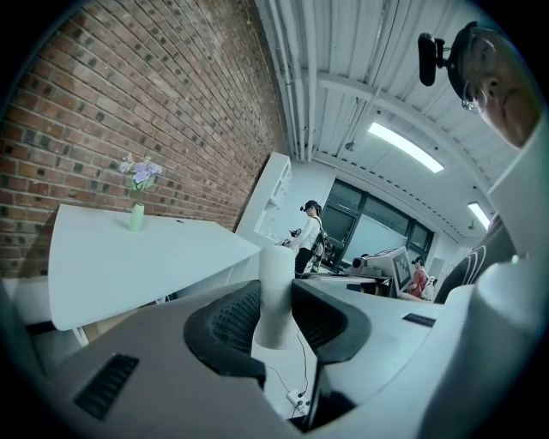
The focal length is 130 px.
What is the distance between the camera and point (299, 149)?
2.740m

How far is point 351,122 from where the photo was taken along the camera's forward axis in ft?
5.729

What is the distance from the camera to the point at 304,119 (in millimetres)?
1816

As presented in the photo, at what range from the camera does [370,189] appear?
301.9 cm

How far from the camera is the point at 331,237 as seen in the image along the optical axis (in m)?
3.236

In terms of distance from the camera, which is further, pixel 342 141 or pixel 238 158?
pixel 342 141

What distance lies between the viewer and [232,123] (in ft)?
3.307

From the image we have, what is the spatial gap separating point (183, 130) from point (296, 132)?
2.111 metres

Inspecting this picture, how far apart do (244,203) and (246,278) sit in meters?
1.141

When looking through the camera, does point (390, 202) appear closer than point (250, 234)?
No

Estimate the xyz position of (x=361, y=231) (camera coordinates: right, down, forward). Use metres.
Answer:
(2.263, 0.319, 3.104)

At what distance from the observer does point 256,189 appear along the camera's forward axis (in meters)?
1.916

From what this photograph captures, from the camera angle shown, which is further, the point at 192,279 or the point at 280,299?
the point at 192,279

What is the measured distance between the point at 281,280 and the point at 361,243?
12.396 ft

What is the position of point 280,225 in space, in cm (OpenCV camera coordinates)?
(10.7, 16.6, 314.0)

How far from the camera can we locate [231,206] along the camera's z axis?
5.411 feet

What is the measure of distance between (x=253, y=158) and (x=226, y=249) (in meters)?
1.289

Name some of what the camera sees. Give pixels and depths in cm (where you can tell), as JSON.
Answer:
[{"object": "cylinder", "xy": [276, 296], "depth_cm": 10.1}, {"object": "bench", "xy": [146, 258]}]
